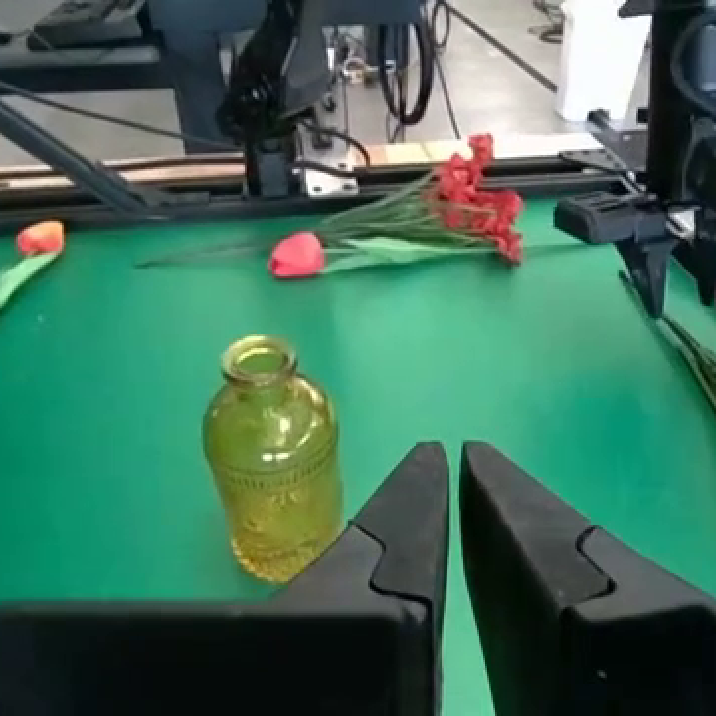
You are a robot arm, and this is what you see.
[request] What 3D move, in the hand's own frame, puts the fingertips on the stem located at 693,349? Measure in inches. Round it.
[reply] Using the gripper's own axes, the move from the fingertips to the stem located at 693,349 is 8 inches to the right, 4 inches down and 14 inches forward.
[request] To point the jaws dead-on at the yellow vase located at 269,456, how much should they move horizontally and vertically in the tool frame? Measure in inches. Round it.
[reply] Move the gripper 3 inches to the left and 3 inches down.
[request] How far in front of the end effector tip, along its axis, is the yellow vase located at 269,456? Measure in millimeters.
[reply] 160 millimeters forward.
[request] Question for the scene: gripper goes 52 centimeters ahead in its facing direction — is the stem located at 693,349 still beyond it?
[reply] no
